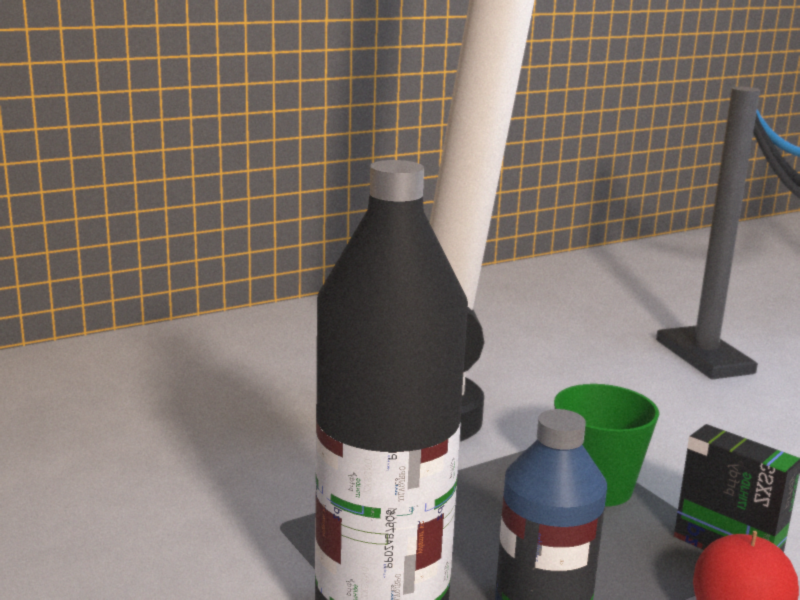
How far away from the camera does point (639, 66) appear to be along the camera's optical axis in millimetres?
1402

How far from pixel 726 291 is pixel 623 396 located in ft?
0.921

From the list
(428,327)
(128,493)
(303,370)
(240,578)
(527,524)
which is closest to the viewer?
(428,327)

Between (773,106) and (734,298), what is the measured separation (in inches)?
16.63

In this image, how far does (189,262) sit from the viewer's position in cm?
115.4

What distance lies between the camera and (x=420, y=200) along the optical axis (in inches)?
22.82

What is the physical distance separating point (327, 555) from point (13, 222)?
57.6cm

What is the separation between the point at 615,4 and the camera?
1.346 meters

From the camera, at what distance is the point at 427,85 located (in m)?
1.239

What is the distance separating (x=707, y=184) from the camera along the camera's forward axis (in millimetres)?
1549

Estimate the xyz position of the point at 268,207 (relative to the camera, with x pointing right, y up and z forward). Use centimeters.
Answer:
(-14.9, 10.5, 118.2)

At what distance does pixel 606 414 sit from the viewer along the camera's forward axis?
877 mm

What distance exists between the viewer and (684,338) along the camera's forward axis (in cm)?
113.2

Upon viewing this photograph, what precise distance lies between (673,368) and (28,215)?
68.0cm

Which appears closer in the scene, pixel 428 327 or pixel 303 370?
pixel 428 327

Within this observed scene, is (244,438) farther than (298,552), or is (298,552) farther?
(244,438)

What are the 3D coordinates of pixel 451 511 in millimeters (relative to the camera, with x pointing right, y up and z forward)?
(32, -130, 641)
